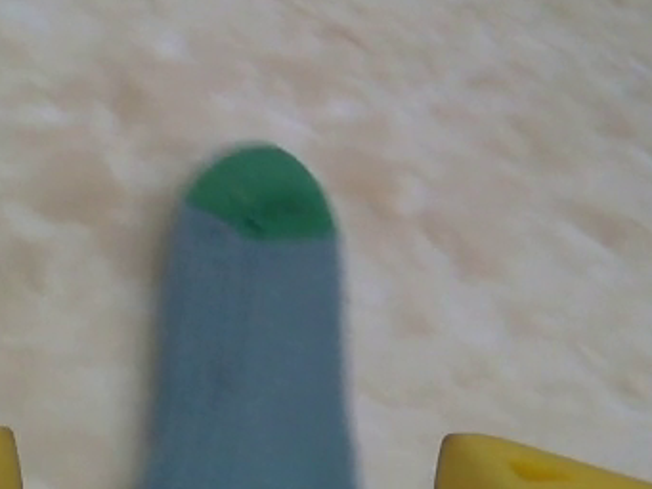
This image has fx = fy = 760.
| the blue sock at (245, 398) z-depth (cm) | 26.5 |
| distance between the blue sock at (245, 398) and point (109, 209) (cm) | 9.7 |
| dist point (540, 123) to point (159, 212) (cm) | 22.5 |
